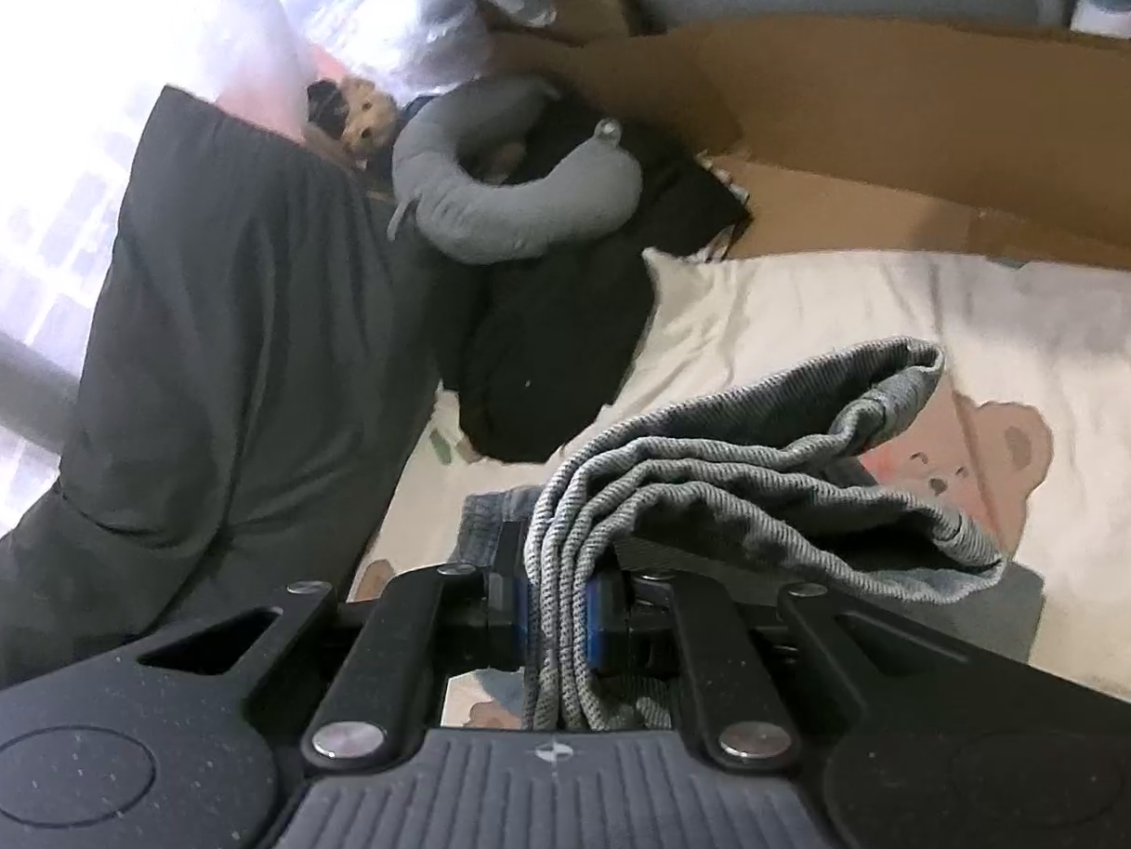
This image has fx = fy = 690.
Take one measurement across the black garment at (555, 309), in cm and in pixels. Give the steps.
Actual span ≈ 40.2 cm
Edge pixels: (456, 390), (717, 179)
Span in pixels = √((717 − 456)² + (390 − 179)²) = 336 px
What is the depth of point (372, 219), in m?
0.781
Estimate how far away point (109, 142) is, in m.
0.655
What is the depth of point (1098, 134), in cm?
40.6
